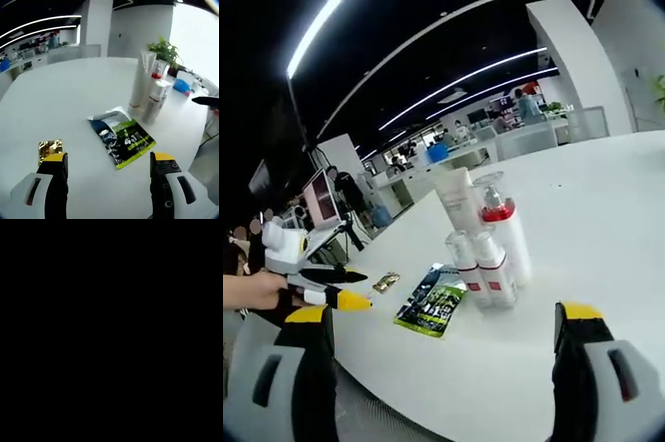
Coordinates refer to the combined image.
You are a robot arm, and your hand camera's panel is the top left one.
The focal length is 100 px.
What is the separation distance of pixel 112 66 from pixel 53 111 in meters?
0.595

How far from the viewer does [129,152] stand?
19.1 cm

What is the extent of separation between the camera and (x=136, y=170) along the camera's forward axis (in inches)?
6.40

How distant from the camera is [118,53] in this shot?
2838mm

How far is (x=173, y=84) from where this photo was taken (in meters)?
0.581

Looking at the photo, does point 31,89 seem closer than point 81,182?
No

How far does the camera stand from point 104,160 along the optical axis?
0.174m

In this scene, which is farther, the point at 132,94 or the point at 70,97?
the point at 70,97

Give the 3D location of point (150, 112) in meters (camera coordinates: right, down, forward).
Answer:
(0.107, 0.008, 0.238)

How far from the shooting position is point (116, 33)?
2.465 metres

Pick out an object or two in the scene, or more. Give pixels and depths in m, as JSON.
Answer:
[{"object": "flat silver-and-green sachet", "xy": [124, 137], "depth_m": 0.219}, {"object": "round white tabletop", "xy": [64, 91], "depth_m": 0.359}, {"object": "small gold foil packet", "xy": [50, 149], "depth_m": 0.172}]

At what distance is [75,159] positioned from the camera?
16.7 centimetres

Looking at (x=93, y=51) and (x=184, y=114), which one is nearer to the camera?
(x=184, y=114)

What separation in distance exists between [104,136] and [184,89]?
0.588 meters

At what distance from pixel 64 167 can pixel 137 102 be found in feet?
0.750

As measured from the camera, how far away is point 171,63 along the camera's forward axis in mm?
724

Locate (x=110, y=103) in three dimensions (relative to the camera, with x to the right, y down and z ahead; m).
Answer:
(0.002, -0.021, 0.323)

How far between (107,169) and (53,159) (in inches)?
4.62
